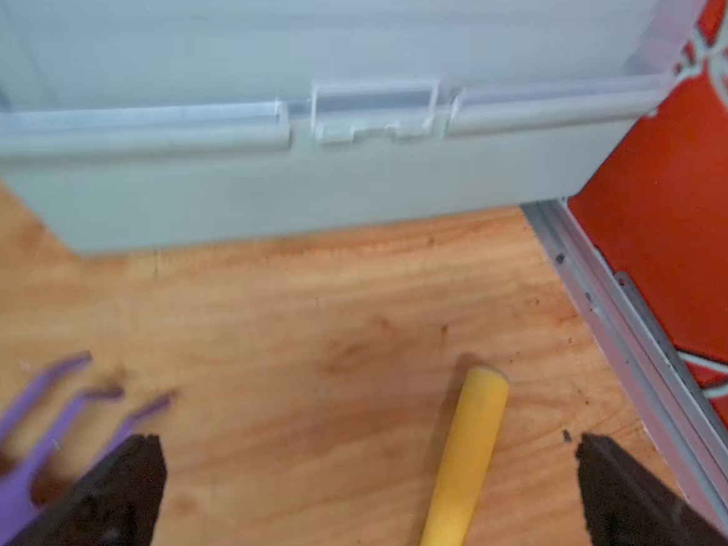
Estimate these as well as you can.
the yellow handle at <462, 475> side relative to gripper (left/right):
Right.
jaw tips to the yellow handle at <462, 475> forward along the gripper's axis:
7.8 centimetres.
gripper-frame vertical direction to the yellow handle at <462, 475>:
Down.
